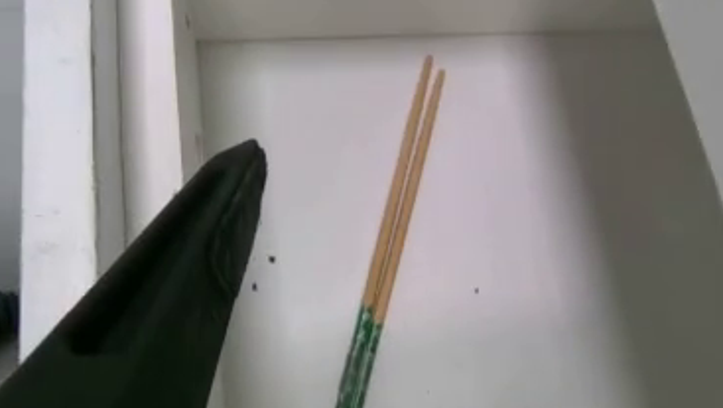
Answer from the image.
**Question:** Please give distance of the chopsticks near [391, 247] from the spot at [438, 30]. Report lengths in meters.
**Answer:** distance from the chopsticks near [391, 247] to the spot at [438, 30] is roughly 0.140 m

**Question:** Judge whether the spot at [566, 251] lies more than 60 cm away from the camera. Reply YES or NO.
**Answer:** NO

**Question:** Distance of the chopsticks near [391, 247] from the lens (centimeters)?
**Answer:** Looking through the camera, the chopsticks near [391, 247] is about 35.8 cm away.

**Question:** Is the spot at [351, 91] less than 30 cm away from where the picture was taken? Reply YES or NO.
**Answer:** NO

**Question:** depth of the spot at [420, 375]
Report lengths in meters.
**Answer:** The spot at [420, 375] is at a depth of 0.336 m.

